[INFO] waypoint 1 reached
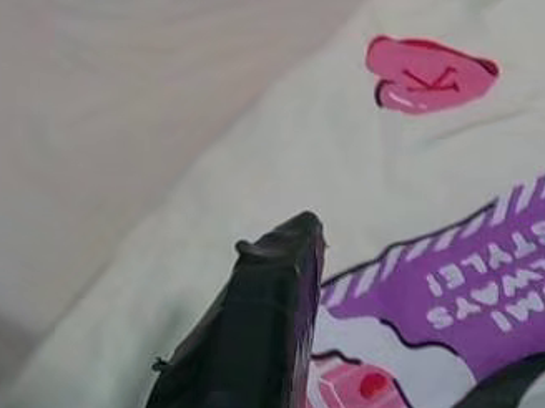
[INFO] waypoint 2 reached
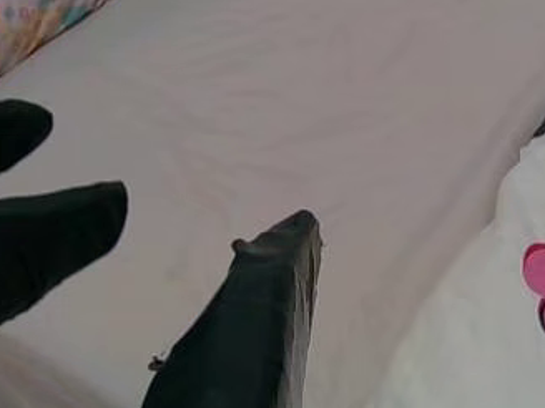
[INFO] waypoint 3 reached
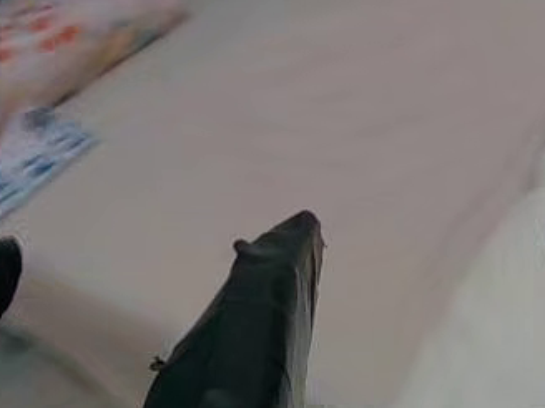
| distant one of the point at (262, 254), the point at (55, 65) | The point at (55, 65) |
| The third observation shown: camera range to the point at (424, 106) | 79.1 cm |
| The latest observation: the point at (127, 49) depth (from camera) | 126.5 cm |
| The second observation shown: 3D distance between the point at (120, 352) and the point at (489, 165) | 35.3 cm |
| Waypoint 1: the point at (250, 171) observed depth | 31.9 cm |
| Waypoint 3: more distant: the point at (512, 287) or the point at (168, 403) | The point at (512, 287) |
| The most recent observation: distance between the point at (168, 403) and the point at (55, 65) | 121.1 cm |
